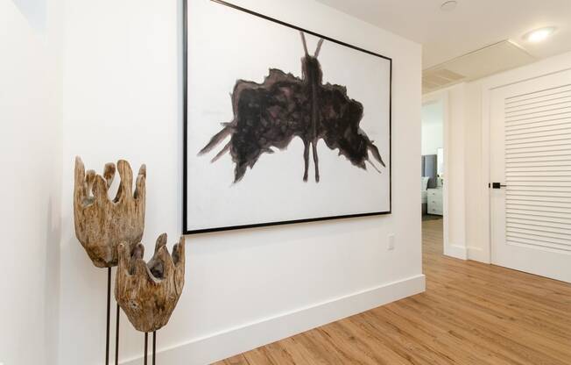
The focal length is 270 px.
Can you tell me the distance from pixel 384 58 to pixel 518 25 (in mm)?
1099

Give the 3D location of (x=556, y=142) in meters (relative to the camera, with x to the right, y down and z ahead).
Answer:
(2.76, -0.41, 2.72)

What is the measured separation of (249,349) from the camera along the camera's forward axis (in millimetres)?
1624

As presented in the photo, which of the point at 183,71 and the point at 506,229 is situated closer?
the point at 183,71

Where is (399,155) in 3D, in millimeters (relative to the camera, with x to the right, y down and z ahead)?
(995, -233, 2326)

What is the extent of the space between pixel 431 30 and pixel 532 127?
1738 mm

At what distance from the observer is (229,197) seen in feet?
5.08

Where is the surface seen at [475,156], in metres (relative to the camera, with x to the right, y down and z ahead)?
(2.40, -0.33, 3.37)

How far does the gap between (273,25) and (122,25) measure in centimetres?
84

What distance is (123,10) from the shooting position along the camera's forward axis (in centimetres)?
130

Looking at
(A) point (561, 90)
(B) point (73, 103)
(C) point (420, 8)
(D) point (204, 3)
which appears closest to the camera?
(B) point (73, 103)

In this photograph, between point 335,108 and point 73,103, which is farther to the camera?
point 335,108

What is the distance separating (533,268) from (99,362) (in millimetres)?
3904

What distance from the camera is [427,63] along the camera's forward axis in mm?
2883

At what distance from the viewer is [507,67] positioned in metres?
2.98

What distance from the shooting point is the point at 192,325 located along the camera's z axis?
1.48m

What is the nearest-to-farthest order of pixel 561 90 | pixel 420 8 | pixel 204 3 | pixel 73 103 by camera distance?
pixel 73 103 < pixel 204 3 < pixel 420 8 < pixel 561 90

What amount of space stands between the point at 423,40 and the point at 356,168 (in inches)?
54.6

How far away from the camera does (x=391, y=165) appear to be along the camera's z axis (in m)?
2.28

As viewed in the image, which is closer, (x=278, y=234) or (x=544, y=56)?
(x=278, y=234)

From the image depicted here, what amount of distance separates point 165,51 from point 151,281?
1.14 meters

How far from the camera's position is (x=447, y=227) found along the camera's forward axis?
11.7ft

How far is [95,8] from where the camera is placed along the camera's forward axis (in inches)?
49.0
